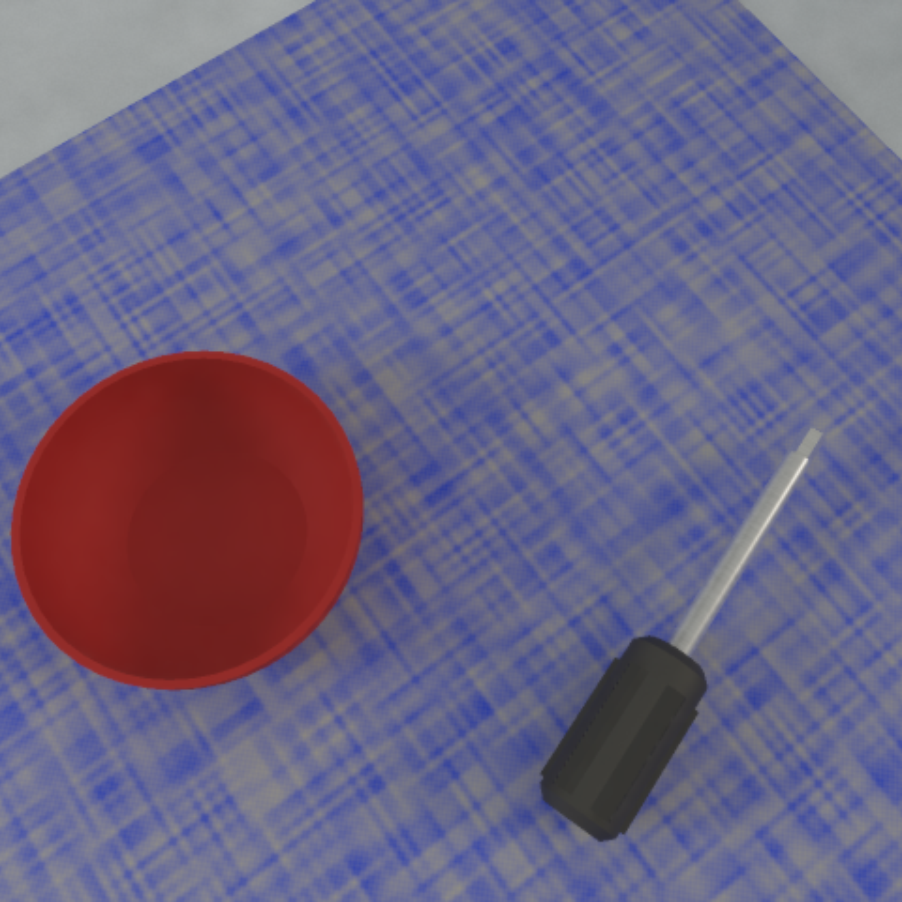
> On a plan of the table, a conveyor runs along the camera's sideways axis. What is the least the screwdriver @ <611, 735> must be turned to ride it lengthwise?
54 deg
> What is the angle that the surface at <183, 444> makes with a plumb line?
55 deg
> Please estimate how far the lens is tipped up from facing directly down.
19 deg
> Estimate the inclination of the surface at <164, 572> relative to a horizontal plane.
0 deg
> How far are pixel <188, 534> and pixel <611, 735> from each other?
135 mm
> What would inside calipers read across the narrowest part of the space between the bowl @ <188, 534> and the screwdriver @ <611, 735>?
70 mm
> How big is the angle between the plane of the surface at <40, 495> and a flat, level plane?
82 deg
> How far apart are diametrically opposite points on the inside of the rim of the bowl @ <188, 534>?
88 mm
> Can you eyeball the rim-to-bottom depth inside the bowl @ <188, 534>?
29 mm
